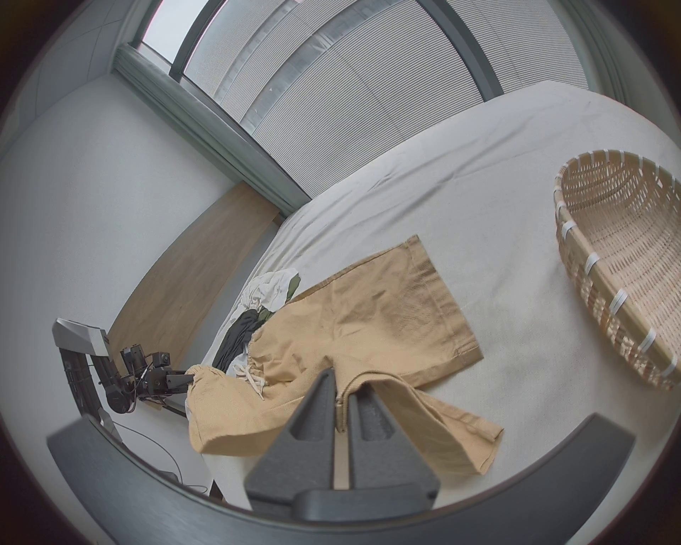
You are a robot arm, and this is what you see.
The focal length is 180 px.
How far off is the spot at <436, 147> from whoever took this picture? Maybe 501 mm.
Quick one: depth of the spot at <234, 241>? Looks like 1068 mm.
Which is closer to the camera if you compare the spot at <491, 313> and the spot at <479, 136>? The spot at <491, 313> is closest.
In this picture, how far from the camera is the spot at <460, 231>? Its depth is about 260 mm.
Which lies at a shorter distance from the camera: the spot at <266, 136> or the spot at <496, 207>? The spot at <496, 207> is the nearer one.
